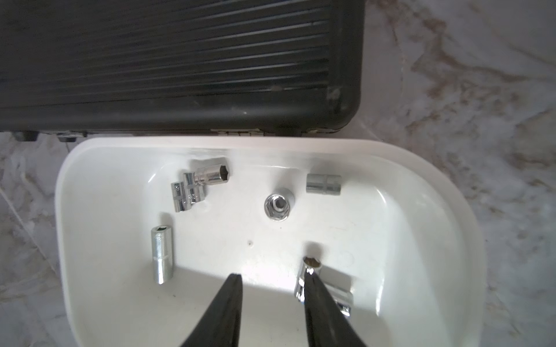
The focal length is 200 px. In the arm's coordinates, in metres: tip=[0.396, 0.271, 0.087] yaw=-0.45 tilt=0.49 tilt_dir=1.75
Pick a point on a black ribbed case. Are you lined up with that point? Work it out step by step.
Black ribbed case: pixel (180, 60)
Going straight down, the gripper lands at: (299, 233)
Gap right in the picture ≈ -0.056 m
Gap up in the picture ≈ 0.106 m
Picture right, in the arm's axes = (cos(yaw), sin(yaw)) = (cos(-0.45), sin(-0.45)) = (0.900, -0.435)
Picture up, in the arm's axes = (-sin(yaw), cos(yaw)) = (0.435, 0.900)
Move = gap right × picture right + gap up × picture up = -0.056 × (0.900, -0.435) + 0.106 × (0.435, 0.900) = (-0.004, 0.120) m
Target = tip + move = (0.396, 0.271) + (-0.004, 0.120) = (0.392, 0.391) m
Distance to move = √((-0.004)² + 0.120²) = 0.120 m
Lined up (within 0.02 m)? 0.120 ≥ 0.02, so no
